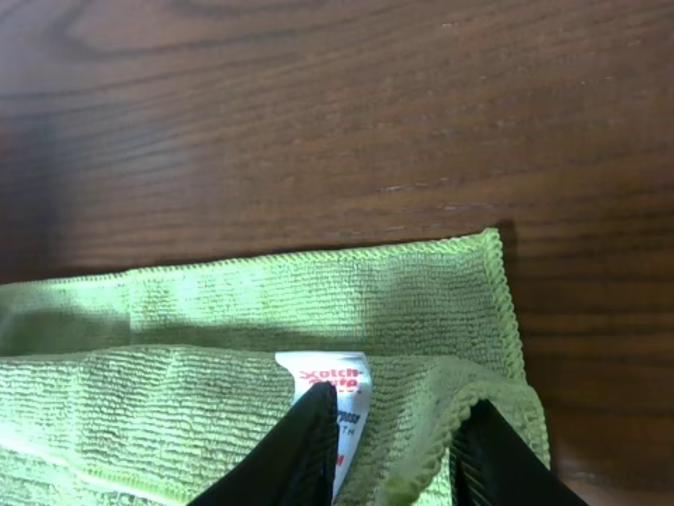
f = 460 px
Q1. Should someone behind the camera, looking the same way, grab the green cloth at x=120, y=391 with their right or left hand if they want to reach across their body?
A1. Right.

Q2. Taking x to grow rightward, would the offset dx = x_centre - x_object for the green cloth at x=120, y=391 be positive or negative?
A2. Positive.

